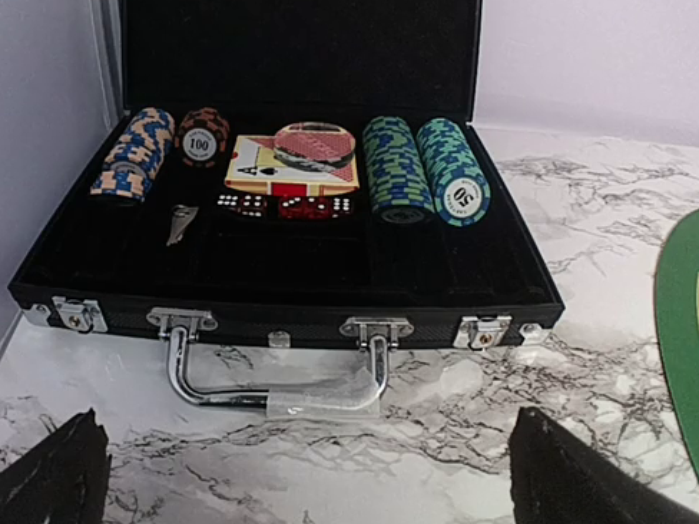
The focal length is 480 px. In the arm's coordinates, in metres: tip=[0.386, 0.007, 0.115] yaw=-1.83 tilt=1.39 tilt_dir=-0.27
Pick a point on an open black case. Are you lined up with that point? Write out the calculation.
Open black case: at (287, 285)
Where the gripper would land if lowered straight down: below the picture
Offset right in the picture ≈ -0.006 m
Offset up in the picture ≈ 0.141 m
Picture right, in the arm's axes = (cos(yaw), sin(yaw)) = (cos(-1.83), sin(-1.83)) = (-0.256, -0.967)
Picture up, in the arm's axes = (-sin(yaw), cos(yaw)) = (0.967, -0.256)
Move = offset right * picture right + offset up * picture up = -0.006 * (-0.256, -0.967) + 0.141 * (0.967, -0.256) = (0.138, -0.030) m
New position = tip + move = (0.386, 0.007) + (0.138, -0.030) = (0.524, -0.023) m
Distance to move = sqrt(0.138^2 + (-0.030)^2) = 0.141 m
Lined up (within 0.02 m)? 0.141 >= 0.02, so no
